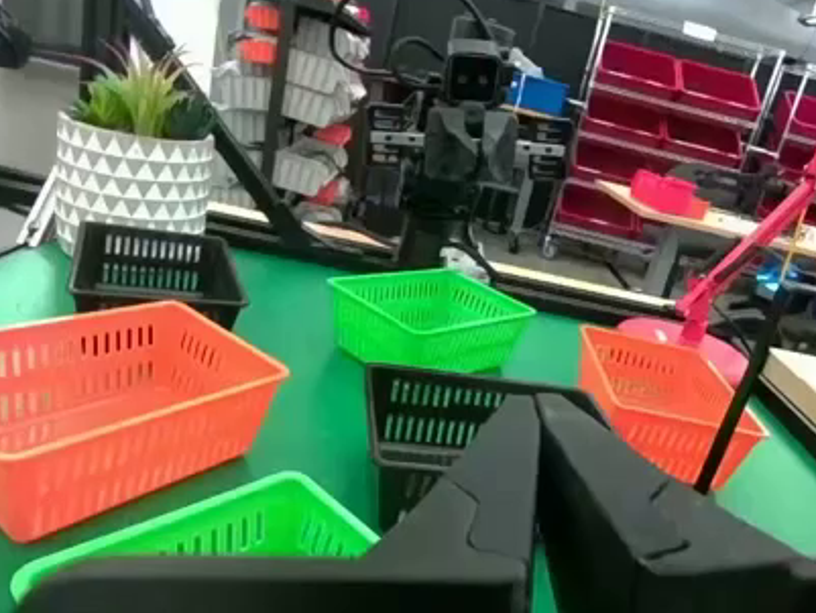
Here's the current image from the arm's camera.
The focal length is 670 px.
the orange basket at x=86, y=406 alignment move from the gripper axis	Left: 9 inches, down: 5 inches.
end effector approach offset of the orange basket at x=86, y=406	9 inches.
